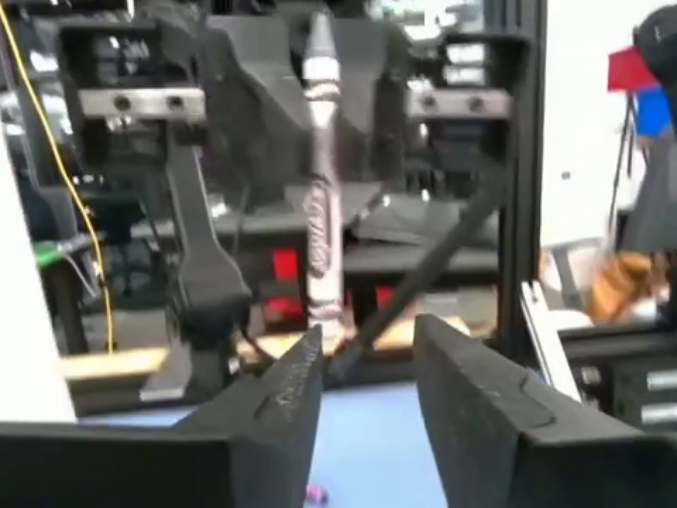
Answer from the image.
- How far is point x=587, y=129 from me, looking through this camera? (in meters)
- 2.659 meters
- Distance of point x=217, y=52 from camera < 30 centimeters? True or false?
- true
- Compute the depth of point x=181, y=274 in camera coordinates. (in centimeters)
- 47.7 centimeters
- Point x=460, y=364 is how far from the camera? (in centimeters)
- 7.9 centimeters
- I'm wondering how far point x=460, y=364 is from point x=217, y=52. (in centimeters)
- 13.2 centimeters
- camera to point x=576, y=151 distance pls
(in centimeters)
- 267.5 centimeters
